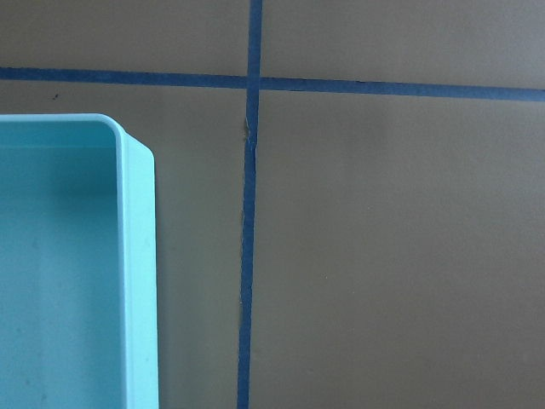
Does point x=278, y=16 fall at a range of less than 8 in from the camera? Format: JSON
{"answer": false}
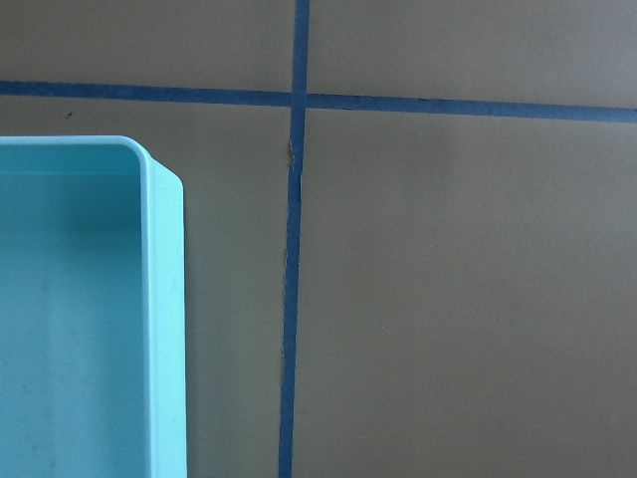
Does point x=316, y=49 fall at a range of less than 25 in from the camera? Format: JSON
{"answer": true}
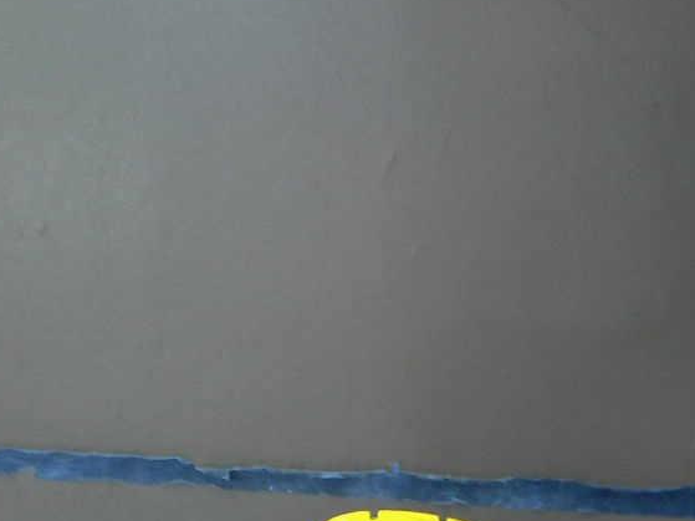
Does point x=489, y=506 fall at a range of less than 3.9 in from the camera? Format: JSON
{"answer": false}
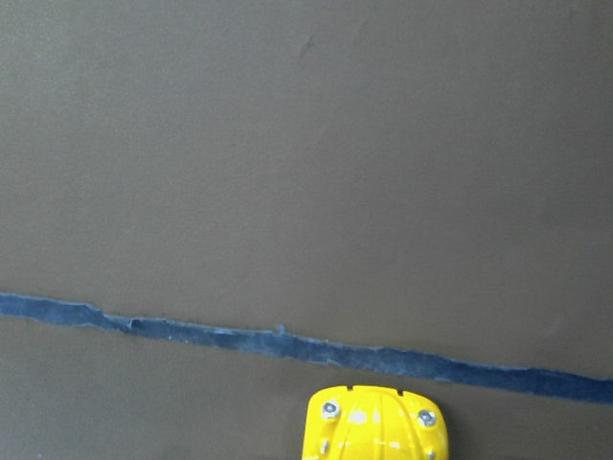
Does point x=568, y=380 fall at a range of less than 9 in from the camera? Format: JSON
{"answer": true}
